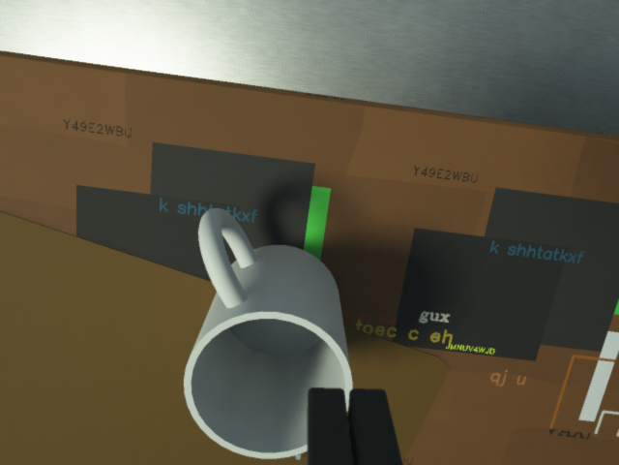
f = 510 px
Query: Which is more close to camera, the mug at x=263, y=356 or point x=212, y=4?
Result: mug at x=263, y=356
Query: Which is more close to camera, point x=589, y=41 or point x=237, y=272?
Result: point x=237, y=272
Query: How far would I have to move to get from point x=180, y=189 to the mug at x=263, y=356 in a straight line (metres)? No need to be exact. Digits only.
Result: 0.11
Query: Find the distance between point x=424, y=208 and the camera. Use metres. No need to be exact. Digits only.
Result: 0.28
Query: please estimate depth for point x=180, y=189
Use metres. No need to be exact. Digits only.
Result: 0.27
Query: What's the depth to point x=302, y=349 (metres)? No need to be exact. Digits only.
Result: 0.30
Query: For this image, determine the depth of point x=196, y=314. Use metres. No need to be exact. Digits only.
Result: 0.29
